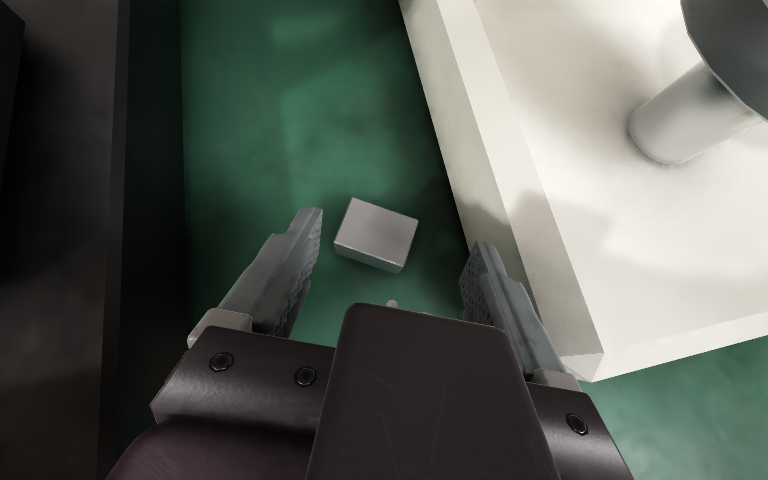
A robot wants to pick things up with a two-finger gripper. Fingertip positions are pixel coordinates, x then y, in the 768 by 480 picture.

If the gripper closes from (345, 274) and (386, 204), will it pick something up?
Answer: Yes

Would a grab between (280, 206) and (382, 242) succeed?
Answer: No

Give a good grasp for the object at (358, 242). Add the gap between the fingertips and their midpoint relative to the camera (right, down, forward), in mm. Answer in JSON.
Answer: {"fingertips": [[361, 277], [386, 206]], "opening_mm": 59, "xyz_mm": [-7, 0, 226]}

